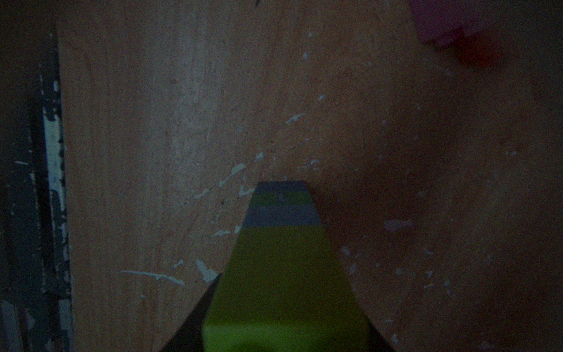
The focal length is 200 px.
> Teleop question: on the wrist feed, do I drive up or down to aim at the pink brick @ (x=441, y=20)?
up
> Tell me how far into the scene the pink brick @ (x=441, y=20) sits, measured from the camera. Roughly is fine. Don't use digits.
nine centimetres
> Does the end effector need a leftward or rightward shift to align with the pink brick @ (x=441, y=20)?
right
